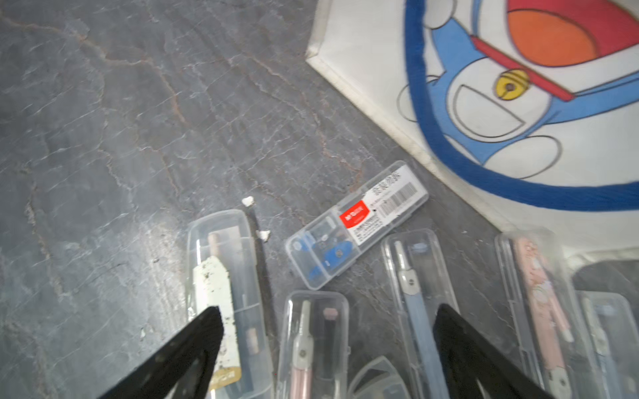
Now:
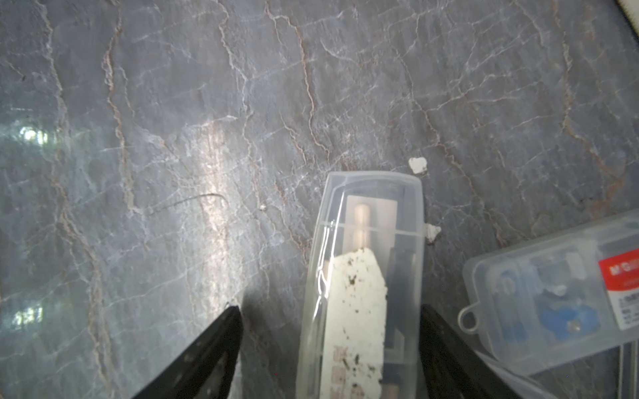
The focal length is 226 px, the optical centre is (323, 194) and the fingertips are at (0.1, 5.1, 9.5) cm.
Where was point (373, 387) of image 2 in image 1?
[230, 328]
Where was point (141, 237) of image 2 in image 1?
[71, 310]
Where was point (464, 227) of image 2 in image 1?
[282, 225]
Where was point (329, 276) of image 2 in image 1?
[194, 278]
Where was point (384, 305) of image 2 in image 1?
[228, 281]
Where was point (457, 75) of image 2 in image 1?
[259, 146]
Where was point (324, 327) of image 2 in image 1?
[195, 306]
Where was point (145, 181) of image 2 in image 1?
[69, 273]
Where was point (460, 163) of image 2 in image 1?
[272, 191]
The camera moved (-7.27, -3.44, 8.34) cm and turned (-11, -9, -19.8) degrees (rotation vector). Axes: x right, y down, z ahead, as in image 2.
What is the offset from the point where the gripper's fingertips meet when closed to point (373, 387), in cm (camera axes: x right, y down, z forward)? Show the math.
Same point in image 1: (230, 328)
Lens distortion: small
With the camera's turn undone = (230, 328) rotated by (11, 9, 19.8) degrees = (247, 242)
Shift in y = 242 - 387 = -145 px
Pixels from centre = 242 - 194 = 48 px
Depth = (focal length * move down - pixels from centre * move ahead) / shift = (226 * (-3.44) - 48 * 8.34) / (-145) = (-777.44 - 400.32) / (-145) = -1177.76 / (-145) = 8.1 cm
Right of the camera: about 1.8 cm
Down from the camera: about 6.5 cm
Offset = (right, down, depth) - fingertips = (1.8, 6.5, 8.1) - (0.1, 5.1, 9.5) = (1.7, 1.4, -1.4) cm
Between the fingers? yes
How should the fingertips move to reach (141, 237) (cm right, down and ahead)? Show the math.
Same point in image 1: (71, 310)
Lens distortion: small, but non-square pixels can throw off triangulation
Estimated depth: about 10.2 cm
Right of the camera: about -8.3 cm
Down from the camera: about 1.8 cm
Offset = (right, down, depth) - fingertips = (-8.3, 1.8, 10.2) - (0.1, 5.1, 9.5) = (-8.4, -3.3, 0.7) cm
Between the fingers? no
